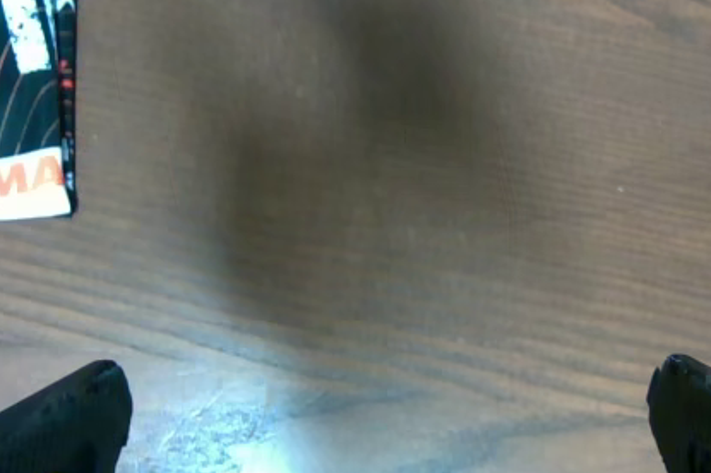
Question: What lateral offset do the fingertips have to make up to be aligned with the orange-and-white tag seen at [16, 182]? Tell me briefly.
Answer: About 140mm left.

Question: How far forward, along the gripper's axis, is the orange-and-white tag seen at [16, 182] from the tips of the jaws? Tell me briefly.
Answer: 116mm forward.

